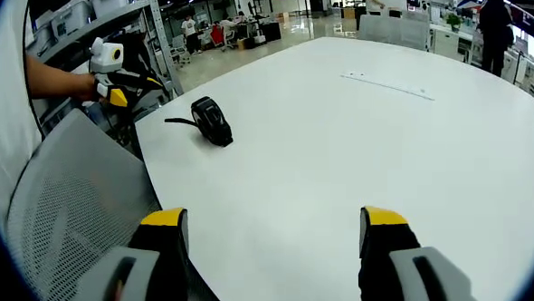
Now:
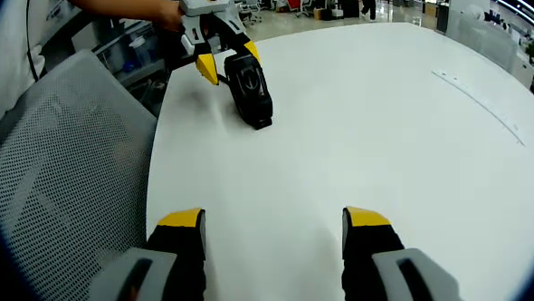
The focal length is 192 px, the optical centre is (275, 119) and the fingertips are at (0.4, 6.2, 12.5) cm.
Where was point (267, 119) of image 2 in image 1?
[229, 138]
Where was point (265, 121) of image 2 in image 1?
[229, 140]
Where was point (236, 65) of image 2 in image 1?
[201, 107]
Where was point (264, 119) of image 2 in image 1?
[228, 138]
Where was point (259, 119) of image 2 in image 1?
[225, 138]
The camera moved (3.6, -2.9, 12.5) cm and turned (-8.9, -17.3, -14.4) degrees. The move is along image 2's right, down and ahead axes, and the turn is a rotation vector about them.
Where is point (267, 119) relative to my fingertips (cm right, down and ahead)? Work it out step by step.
In image 1: (229, 138)
Lens distortion: small
With the camera's turn undone = (229, 138) rotated by (8.9, 17.3, 14.4) degrees = (288, 104)
Parallax in x = 288 − 267 = 21 px
Pixels from centre = 288 − 275 = 13 px
Depth = (focal length × move right − pixels from centre × move ahead) / parallax = (192 × 3.6 − 13 × 12.5) / 21 = (691.2 − 162.5) / 21 = 528.7 / 21 = 25.2 cm
Right of the camera = (x − centre x) × depth / focal length = (267 − 275) × 25.2 / 192 = -1.1 cm
Down from the camera = (y − centre y) × depth / focal length = (119 − 119) × 25.2 / 192 = 0.0 cm
From the fingertips = (right, down, depth) − fingertips = (-1.1, 0.0, 25.2) − (0.4, 6.2, 12.5) = (-1.5, -6.2, 12.7) cm
Would the fingertips close on that exact spot? no
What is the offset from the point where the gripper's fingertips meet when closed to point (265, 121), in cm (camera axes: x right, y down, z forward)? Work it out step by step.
In image 1: (229, 140)
Lens distortion: small
With the camera's turn undone = (229, 140) rotated by (8.9, 17.3, 14.4) degrees = (287, 105)
Parallax in x = 287 − 265 = 22 px
Pixels from centre = 287 − 275 = 12 px
Depth = (focal length × move right − pixels from centre × move ahead) / parallax = (192 × 3.6 − 12 × 12.5) / 22 = (691.2 − 150) / 22 = 541.2 / 22 = 24.6 cm
Right of the camera = (x − centre x) × depth / focal length = (265 − 275) × 24.6 / 192 = -1.3 cm
Down from the camera = (y − centre y) × depth / focal length = (121 − 119) × 24.6 / 192 = 0.3 cm
From the fingertips = (right, down, depth) − fingertips = (-1.3, 0.3, 24.6) − (0.4, 6.2, 12.5) = (-1.7, -5.9, 12.1) cm
Would the fingertips close on that exact spot? no
